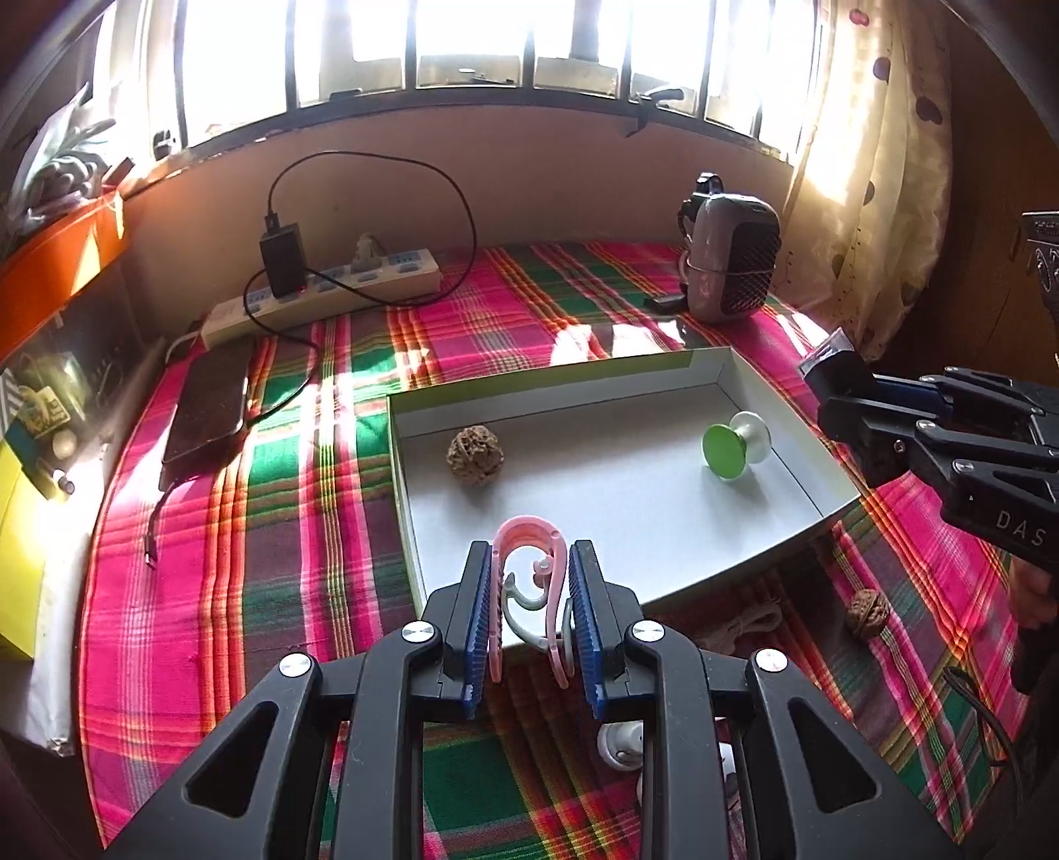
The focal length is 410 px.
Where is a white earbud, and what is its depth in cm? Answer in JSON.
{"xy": [619, 745], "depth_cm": 11.8}
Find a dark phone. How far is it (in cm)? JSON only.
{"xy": [209, 403], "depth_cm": 23.9}
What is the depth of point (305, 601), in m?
0.164
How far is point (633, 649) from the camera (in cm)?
7.3
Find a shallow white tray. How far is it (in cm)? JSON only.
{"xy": [596, 489], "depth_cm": 21.9}
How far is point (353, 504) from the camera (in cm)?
20.4
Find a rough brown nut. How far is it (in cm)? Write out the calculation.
Pixel: (475, 455)
Opposite edges: (454, 476), (495, 435)
Span in pixels = sqrt((495 - 454)^2 + (476 - 435)^2) = 58 px
Actual span: about 2.9 cm
Depth = focal length * actual span / span in pixels = 410 * 2.9 / 58 = 20.5 cm
